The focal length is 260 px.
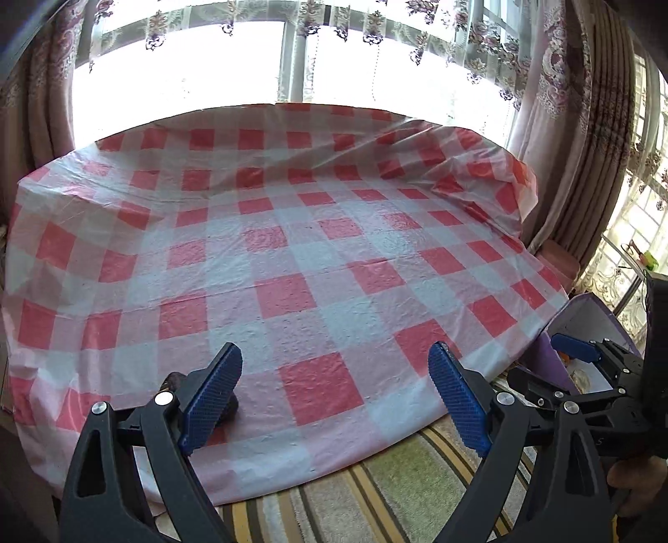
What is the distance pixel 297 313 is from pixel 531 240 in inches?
50.91

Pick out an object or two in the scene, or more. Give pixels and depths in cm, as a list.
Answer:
- checked cloth (292,259): 32.2 cm

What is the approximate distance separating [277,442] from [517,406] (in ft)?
0.540

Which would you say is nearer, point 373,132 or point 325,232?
point 325,232

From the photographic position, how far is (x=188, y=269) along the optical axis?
0.945ft

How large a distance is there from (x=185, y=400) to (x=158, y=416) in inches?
0.48

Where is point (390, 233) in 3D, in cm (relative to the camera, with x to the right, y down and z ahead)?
(8.5, -6.8, 39.3)

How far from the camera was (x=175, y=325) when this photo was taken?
0.738 ft

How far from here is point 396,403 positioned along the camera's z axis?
0.631ft

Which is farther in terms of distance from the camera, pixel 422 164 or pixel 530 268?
pixel 422 164

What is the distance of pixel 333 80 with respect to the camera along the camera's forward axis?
566 millimetres

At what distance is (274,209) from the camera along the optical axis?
1.376 feet

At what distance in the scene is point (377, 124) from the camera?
0.600 metres

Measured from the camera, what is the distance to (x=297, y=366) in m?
0.214

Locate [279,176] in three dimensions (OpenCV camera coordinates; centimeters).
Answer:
(-12.2, -21.9, 51.9)

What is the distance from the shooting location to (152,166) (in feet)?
1.298

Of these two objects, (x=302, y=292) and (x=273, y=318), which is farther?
(x=302, y=292)

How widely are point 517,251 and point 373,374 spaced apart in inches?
15.96
